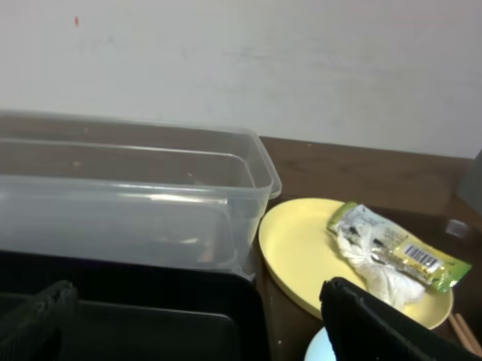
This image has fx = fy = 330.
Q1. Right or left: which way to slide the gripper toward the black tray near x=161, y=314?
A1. Left

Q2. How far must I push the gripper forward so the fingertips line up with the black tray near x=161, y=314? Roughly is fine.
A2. 12 centimeters

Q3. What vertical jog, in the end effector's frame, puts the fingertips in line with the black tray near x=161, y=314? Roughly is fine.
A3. 15 centimeters down

